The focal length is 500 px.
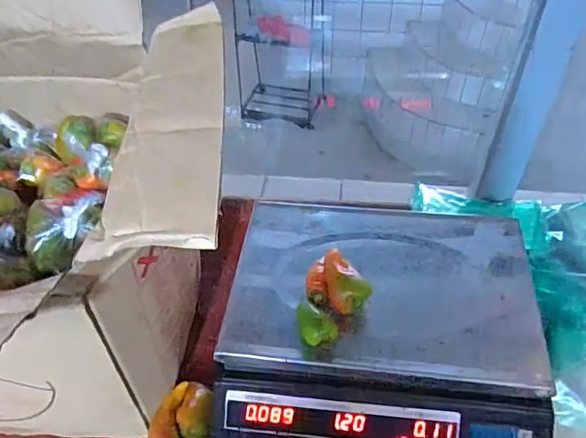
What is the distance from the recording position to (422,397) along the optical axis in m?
0.51

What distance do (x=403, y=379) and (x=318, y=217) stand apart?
226 millimetres

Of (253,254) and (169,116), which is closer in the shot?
(169,116)

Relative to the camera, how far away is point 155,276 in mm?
473

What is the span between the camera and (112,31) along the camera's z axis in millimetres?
562

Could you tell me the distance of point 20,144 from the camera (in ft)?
2.07

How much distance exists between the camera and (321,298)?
0.54m

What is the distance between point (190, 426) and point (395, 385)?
0.22m

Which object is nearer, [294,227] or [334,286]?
[334,286]

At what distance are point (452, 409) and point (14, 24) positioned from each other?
0.62 m

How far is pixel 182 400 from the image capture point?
0.57 meters

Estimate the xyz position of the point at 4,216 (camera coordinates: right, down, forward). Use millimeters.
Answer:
(-328, -3, 573)

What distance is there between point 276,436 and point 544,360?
28.2 cm

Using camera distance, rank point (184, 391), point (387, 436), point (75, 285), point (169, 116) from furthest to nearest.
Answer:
1. point (184, 391)
2. point (387, 436)
3. point (169, 116)
4. point (75, 285)

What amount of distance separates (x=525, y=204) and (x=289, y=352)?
1.516ft

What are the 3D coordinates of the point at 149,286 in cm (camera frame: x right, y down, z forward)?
(-13.3, 6.3, 46.8)

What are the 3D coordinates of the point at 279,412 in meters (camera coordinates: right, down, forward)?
(-0.014, 0.201, 0.523)

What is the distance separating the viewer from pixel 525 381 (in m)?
0.49

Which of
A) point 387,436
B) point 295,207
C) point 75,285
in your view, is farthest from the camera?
point 295,207

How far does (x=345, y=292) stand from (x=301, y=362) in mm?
88

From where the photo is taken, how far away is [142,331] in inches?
19.14

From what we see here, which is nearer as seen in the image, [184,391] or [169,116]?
[169,116]

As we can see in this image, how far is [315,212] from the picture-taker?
2.141ft
